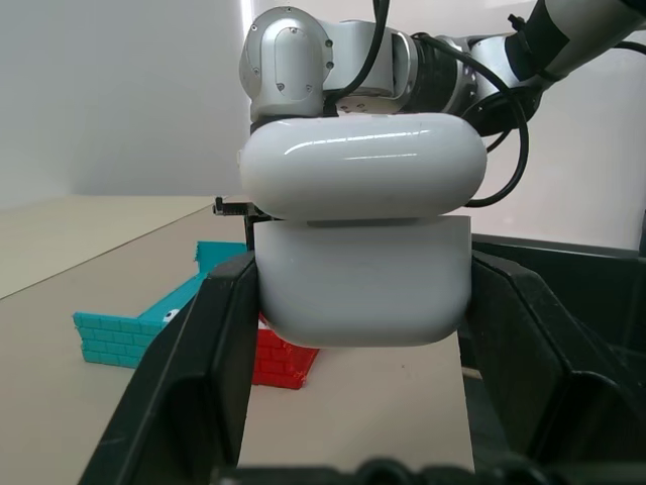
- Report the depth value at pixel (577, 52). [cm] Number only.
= 25.9
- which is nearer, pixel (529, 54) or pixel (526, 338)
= pixel (526, 338)
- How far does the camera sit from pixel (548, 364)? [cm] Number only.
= 6.1
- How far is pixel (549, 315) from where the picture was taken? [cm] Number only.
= 6.5
